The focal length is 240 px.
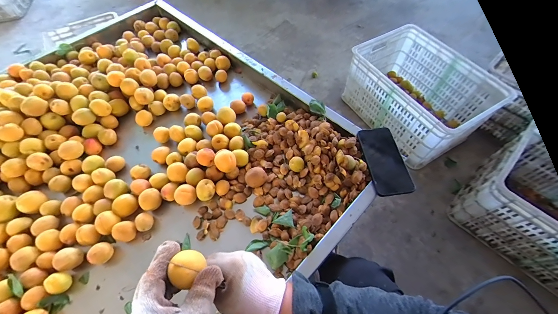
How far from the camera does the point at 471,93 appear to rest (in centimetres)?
107.9

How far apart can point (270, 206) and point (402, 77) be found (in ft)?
3.768

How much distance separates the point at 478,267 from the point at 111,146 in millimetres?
1273

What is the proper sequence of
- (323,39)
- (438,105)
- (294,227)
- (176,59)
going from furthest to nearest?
(323,39), (438,105), (176,59), (294,227)

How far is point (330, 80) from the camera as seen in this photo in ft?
4.529

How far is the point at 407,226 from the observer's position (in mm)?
967

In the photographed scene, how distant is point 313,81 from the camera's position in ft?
4.505

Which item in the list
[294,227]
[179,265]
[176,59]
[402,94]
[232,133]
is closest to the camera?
[179,265]

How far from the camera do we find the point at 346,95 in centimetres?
125.1

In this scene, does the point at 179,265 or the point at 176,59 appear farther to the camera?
the point at 176,59

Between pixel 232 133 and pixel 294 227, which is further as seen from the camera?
pixel 232 133

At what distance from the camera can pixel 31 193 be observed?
54.3 cm

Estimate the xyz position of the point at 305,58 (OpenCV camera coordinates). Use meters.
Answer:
(0.161, -0.588, 1.448)

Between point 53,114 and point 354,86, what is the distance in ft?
3.625

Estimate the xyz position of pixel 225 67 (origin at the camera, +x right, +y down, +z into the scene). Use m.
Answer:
(-0.170, -0.284, 0.764)

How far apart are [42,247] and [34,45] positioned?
178.6 centimetres

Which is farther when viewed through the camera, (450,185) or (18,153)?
(450,185)

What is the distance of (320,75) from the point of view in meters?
1.390

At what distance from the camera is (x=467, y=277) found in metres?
0.867

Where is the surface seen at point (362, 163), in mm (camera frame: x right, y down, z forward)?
(179, 13, 518)

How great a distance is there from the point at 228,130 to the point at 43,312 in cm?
49.7

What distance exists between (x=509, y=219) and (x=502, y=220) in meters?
0.027

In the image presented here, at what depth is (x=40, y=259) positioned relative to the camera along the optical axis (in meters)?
0.478
